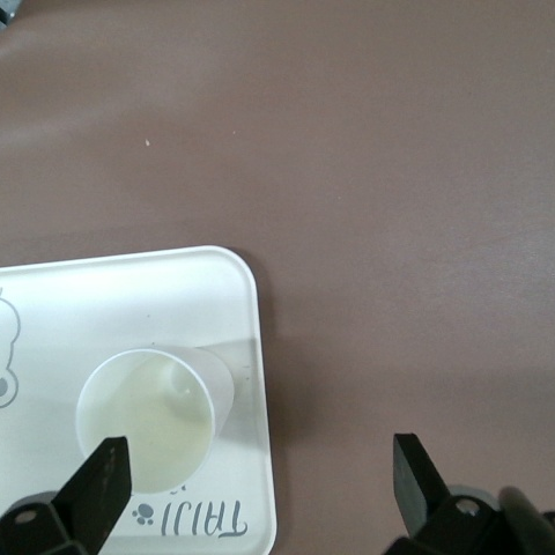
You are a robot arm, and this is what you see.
1. Cropping away the half of the image with the part of the tray at column 39, row 324, which half would be kept, right or left?
A: left B: right
B
2. From the wrist camera's view, which side of the cup at column 161, row 398 faces away from the gripper: right or left?
A: left B: right
A
